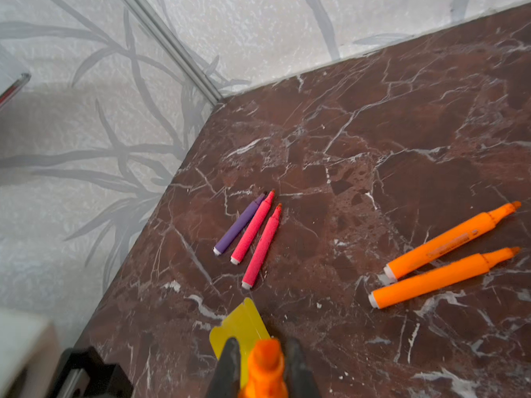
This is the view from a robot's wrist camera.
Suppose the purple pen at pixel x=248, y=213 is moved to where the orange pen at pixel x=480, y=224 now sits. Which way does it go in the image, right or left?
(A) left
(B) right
(B) right
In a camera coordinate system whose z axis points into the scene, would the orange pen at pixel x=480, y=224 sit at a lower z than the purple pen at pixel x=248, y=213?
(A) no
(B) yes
(B) yes
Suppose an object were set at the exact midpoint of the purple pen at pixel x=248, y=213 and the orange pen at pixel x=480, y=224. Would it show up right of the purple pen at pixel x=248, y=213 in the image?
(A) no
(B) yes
(B) yes
